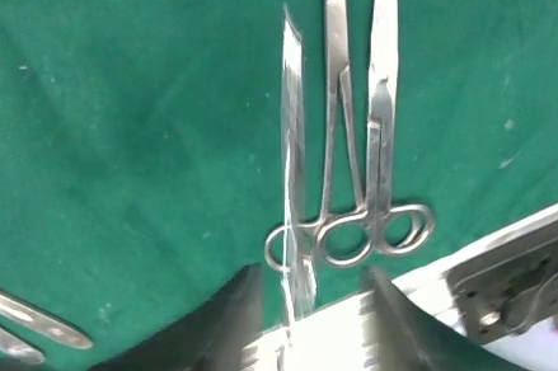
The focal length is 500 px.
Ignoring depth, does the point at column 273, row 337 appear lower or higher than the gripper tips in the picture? Lower.
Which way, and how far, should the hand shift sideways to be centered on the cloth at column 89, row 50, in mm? Left 67 millimetres.
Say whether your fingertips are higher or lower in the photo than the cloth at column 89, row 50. Lower.
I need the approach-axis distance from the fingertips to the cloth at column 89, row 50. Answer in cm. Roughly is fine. Approx. 5 centimetres.
